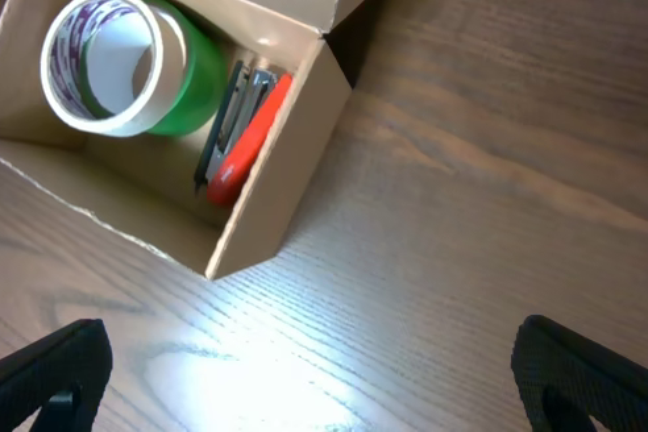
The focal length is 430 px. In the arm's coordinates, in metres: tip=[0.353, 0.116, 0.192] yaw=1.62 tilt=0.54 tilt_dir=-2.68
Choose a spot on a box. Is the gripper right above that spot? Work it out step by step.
Box: at (266, 3)
Where the gripper would land: (379, 262)
Gap right in the image ≈ -0.045 m
Gap up in the image ≈ 0.134 m
Image right, in the arm's axes = (cos(yaw), sin(yaw)) = (cos(1.62), sin(1.62)) = (-0.049, 0.999)
Image up, in the arm's axes = (-sin(yaw), cos(yaw)) = (-0.999, -0.049)
Move = gap right * image right + gap up * image up = -0.045 * (-0.049, 0.999) + 0.134 * (-0.999, -0.049) = (-0.132, -0.052) m
New position = tip + move = (0.353, 0.116) + (-0.132, -0.052) = (0.221, 0.064) m
Distance to move = sqrt((-0.132)^2 + (-0.052)^2) = 0.142 m
Lined up (within 0.02 m)? 0.142 >= 0.02, so no
